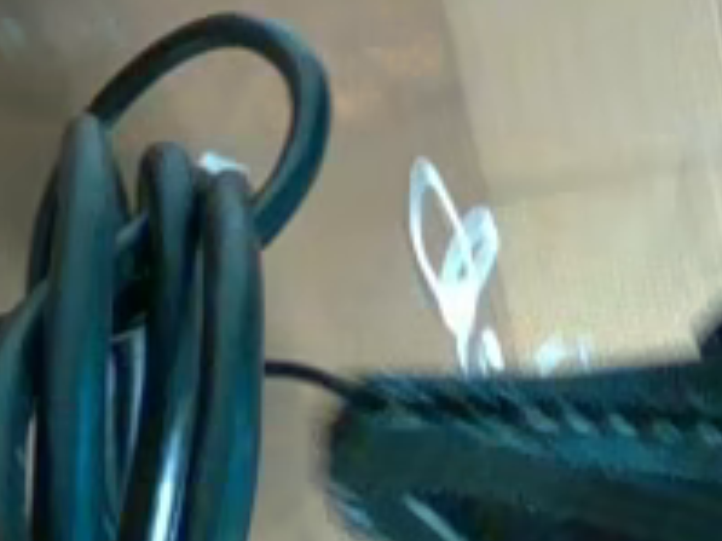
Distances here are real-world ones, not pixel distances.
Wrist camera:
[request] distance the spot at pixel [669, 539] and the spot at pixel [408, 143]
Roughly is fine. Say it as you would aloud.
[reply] Fifty-eight centimetres
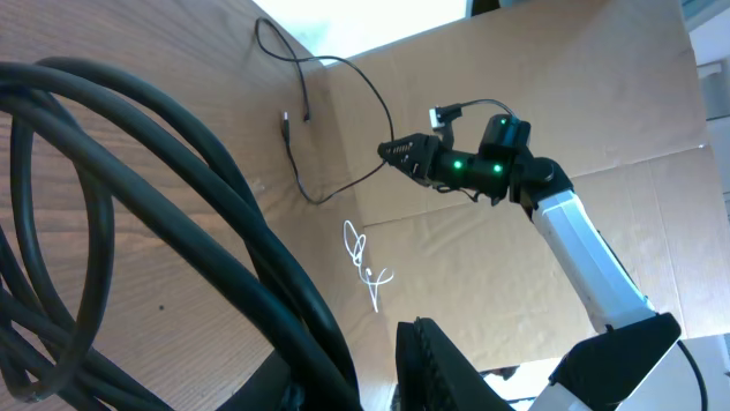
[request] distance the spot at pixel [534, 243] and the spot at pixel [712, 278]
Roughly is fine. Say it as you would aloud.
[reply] Thirty-six centimetres
